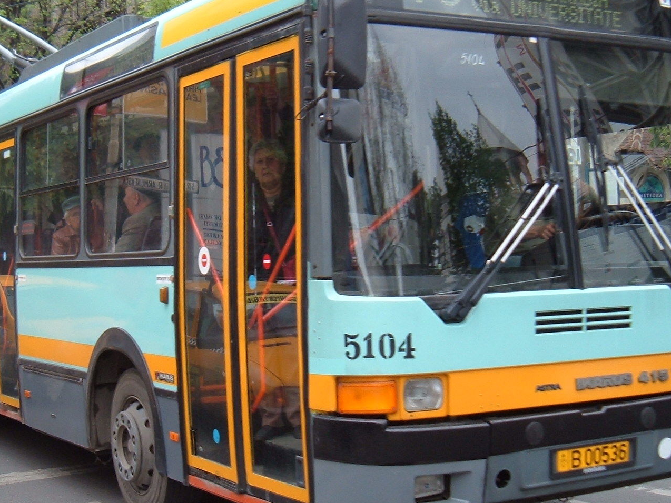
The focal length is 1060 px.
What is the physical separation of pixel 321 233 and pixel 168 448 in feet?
7.02

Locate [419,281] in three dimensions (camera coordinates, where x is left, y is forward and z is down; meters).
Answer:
(-0.37, 4.75, 0.13)

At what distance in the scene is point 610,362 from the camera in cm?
516

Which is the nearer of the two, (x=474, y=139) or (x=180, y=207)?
(x=474, y=139)

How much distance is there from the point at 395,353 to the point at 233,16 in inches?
82.3

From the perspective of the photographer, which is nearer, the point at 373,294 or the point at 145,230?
the point at 373,294

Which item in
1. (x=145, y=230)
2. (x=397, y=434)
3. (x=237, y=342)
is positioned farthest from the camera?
(x=145, y=230)

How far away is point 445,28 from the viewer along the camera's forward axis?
500 centimetres

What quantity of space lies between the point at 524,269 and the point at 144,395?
2.71 meters

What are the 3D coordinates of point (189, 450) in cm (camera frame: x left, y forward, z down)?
(83, 598, 112)

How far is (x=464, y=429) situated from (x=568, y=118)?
5.32 feet

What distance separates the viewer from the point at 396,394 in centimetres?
464

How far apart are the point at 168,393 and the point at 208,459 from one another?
0.58 m

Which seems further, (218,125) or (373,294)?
(218,125)

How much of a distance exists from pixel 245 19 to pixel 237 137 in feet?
1.98

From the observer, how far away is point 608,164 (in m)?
5.31

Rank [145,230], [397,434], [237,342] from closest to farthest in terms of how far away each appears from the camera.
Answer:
[397,434]
[237,342]
[145,230]

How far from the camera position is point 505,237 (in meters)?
4.95

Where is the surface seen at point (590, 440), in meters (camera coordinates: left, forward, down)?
(-1.19, 5.05, 0.89)

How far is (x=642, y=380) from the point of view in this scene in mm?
5281

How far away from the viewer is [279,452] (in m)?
5.12

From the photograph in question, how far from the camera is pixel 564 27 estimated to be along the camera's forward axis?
17.6ft

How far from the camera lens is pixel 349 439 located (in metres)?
4.64
